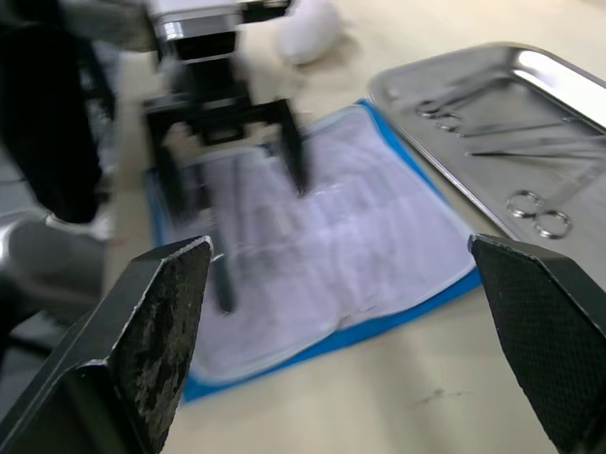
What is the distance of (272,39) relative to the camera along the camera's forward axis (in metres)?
0.38

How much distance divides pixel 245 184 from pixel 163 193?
0.06m

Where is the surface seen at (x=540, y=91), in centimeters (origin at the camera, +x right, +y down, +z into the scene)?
(21.0, -12.0, 32.8)

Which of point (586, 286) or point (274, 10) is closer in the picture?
point (586, 286)

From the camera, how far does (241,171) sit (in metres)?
0.27

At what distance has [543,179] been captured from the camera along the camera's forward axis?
0.27m

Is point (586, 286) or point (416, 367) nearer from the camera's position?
point (586, 286)

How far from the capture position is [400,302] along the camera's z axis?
205 mm

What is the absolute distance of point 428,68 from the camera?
32.7 cm

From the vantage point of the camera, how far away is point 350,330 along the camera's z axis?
0.20 metres

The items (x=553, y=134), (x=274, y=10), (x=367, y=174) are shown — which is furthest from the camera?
(x=553, y=134)

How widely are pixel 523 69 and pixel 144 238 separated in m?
0.35

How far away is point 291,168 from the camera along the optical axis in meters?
0.25

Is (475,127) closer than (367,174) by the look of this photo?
No

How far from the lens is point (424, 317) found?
0.20 m

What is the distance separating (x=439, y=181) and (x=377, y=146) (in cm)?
5.0

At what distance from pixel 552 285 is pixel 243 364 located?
0.15m

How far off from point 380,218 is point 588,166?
18.0cm

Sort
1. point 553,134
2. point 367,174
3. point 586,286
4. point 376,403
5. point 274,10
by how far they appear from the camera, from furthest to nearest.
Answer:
point 553,134 > point 367,174 > point 274,10 > point 376,403 > point 586,286

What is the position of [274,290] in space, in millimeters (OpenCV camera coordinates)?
(-16, 36, 215)

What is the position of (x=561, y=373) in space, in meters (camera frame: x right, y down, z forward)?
(0.046, 0.026, 0.066)

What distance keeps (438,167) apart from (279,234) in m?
0.12

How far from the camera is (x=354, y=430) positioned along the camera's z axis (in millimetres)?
176
